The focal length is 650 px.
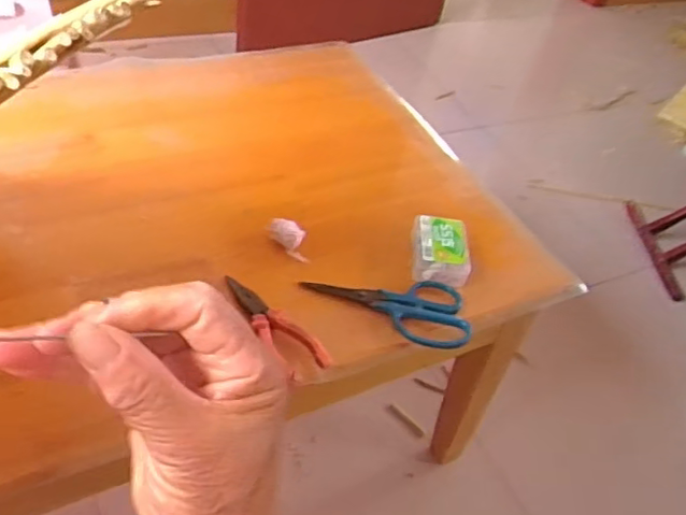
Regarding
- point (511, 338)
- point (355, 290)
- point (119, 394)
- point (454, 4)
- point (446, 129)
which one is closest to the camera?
point (119, 394)

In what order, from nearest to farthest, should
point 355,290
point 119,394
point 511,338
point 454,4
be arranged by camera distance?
point 119,394 < point 355,290 < point 511,338 < point 454,4

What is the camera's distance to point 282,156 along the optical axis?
85.6 cm

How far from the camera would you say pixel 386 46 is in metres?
2.10

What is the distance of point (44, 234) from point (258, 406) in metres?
0.56

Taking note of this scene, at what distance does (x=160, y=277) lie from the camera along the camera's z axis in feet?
2.26

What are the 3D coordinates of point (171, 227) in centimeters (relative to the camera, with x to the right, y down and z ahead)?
(-18.9, -3.3, 72.1)

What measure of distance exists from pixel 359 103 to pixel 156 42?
92.4cm

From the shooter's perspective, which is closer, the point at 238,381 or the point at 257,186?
the point at 238,381

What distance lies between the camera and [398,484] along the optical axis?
1123mm

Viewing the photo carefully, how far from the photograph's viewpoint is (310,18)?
1.75 meters

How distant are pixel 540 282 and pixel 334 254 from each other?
0.23 meters

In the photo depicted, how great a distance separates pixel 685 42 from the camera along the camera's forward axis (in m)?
2.29

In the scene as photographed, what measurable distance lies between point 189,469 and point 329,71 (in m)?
0.85

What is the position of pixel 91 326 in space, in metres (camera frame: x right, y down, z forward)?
(-0.084, 0.023, 0.220)

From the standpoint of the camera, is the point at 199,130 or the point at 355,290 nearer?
the point at 355,290

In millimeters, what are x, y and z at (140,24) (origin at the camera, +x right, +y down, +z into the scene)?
(-567, -653, 1840)

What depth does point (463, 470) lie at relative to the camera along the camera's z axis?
1.10 metres

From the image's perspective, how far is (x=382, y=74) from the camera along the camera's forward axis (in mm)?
2107

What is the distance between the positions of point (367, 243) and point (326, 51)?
427mm

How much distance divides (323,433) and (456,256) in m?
0.60

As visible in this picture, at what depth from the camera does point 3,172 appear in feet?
2.43
